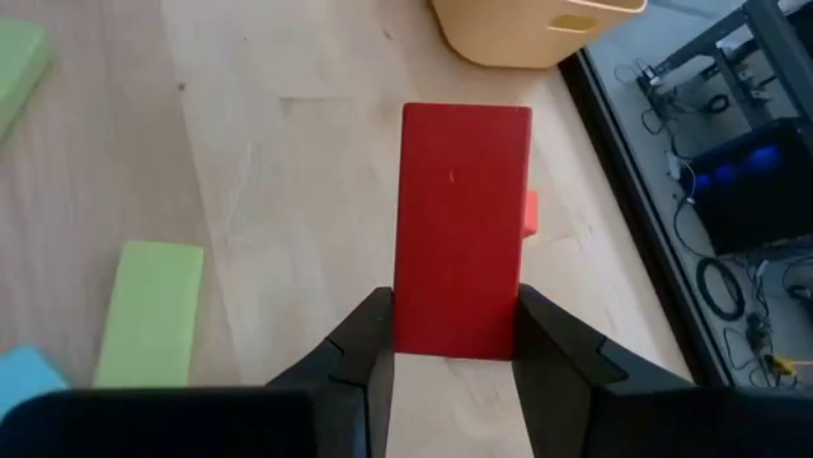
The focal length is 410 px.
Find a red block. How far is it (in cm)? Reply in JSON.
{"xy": [464, 140], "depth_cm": 9.7}
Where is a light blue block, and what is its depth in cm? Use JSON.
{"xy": [29, 377], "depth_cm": 13.3}
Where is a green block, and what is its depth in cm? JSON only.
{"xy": [145, 356], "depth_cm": 14.8}
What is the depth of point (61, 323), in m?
0.151
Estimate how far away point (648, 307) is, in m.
0.307
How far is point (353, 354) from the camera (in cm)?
6.9
